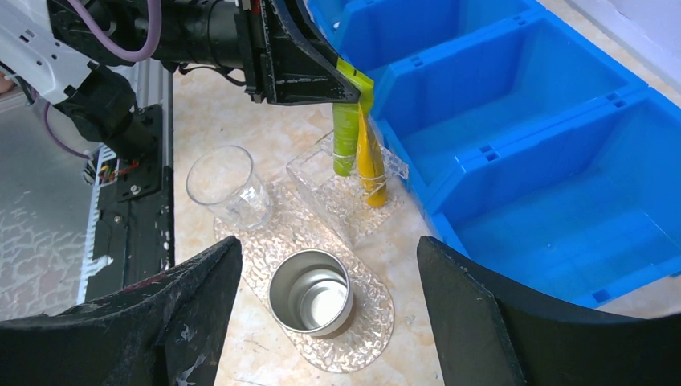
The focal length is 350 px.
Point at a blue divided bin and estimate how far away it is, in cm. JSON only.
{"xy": [559, 212], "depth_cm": 39.5}
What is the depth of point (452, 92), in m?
0.451
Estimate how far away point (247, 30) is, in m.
0.274
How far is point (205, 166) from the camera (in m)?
0.422
